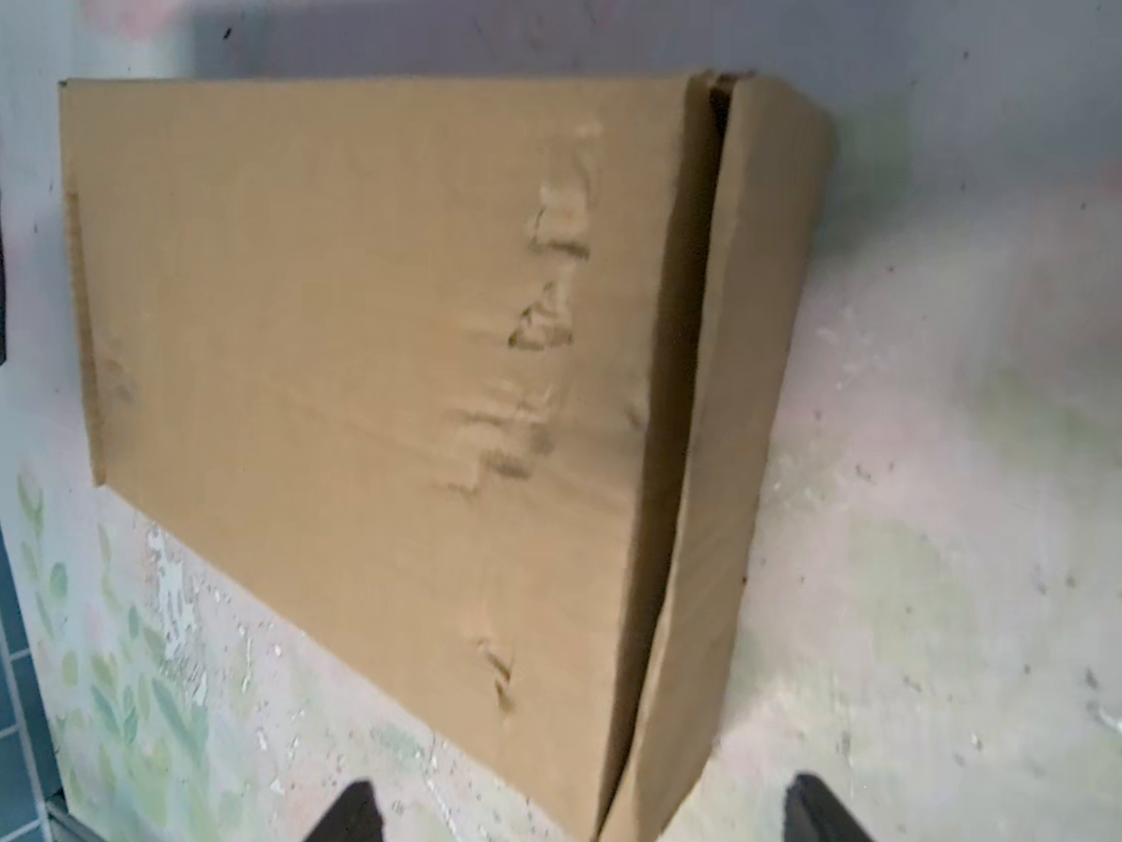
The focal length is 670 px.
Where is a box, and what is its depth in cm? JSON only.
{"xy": [388, 382], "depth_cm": 17.4}
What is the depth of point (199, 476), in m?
0.24
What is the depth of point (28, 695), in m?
0.67
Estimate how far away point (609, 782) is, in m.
0.15
